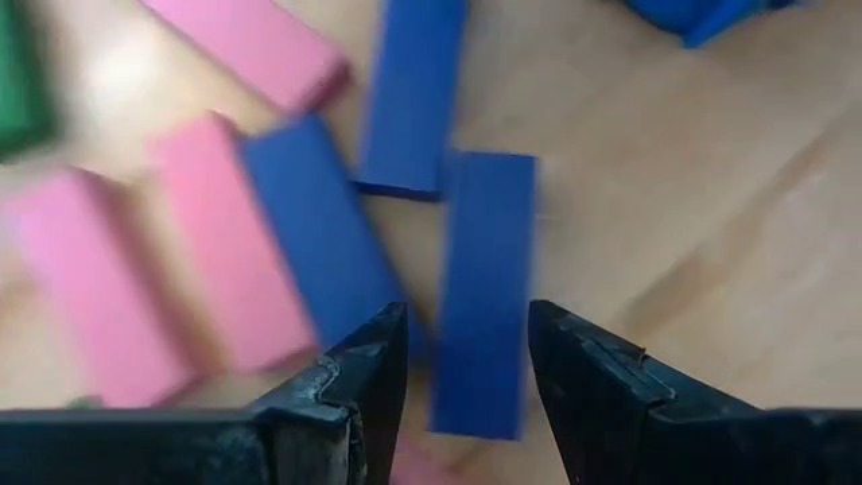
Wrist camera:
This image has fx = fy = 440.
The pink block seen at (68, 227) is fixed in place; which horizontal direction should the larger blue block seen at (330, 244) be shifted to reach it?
Left

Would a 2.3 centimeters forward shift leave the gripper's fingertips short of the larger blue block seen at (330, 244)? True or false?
False

